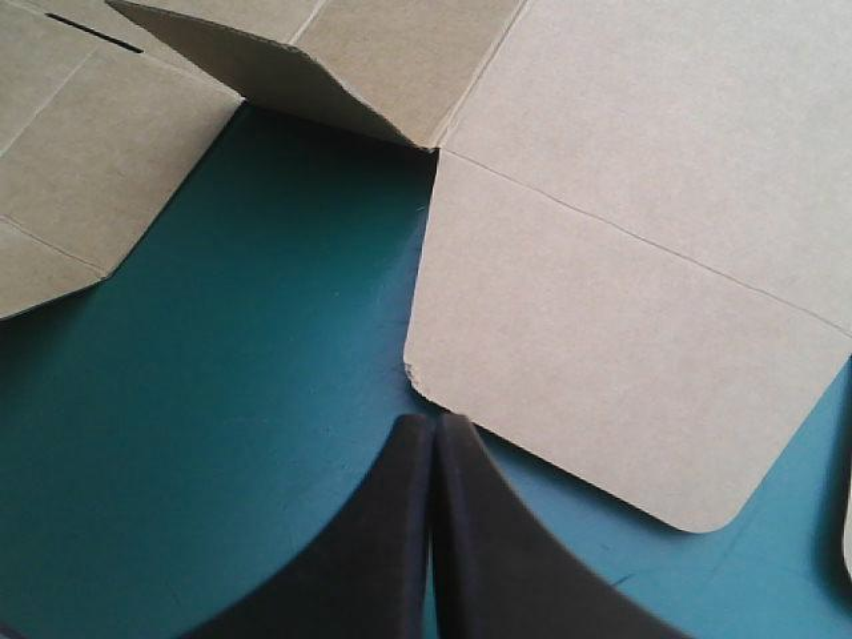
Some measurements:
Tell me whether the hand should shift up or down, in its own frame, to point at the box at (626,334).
down
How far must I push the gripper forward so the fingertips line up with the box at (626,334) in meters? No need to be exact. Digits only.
0.13
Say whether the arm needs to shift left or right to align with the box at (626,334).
right
